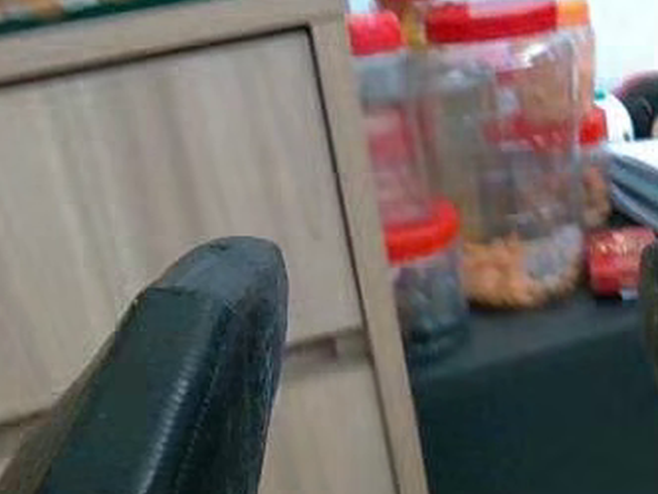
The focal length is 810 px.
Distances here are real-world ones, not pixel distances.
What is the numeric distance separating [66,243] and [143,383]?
33.1cm

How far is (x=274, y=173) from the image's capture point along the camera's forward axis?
0.39 metres

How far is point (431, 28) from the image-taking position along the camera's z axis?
71.1 cm

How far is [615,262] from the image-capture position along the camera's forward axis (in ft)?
2.38

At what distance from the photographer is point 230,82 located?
36.9cm

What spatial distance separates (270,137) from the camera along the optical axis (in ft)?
1.25

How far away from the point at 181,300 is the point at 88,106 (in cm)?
30.6

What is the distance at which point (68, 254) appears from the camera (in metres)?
0.38

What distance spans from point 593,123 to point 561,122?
0.351 ft

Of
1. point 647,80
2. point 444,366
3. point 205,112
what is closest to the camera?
point 205,112

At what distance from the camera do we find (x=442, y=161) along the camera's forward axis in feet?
2.43

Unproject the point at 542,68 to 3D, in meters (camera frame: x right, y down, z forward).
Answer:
(0.191, -0.161, 0.701)

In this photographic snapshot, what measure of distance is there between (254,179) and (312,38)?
72mm

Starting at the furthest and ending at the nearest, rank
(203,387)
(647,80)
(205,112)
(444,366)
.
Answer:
(647,80) > (444,366) > (205,112) > (203,387)

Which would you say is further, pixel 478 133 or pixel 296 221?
pixel 478 133

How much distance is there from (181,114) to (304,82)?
0.191 ft

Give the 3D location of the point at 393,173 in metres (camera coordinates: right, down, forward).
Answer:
(0.053, -0.061, 0.664)

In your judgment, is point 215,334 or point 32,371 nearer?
point 215,334

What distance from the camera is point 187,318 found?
0.245 feet

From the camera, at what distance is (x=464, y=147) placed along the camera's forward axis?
72.7 cm

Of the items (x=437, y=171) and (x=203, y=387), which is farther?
(x=437, y=171)

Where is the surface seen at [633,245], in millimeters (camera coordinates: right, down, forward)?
(288, -2, 740)

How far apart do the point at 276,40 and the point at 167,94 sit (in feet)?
0.18
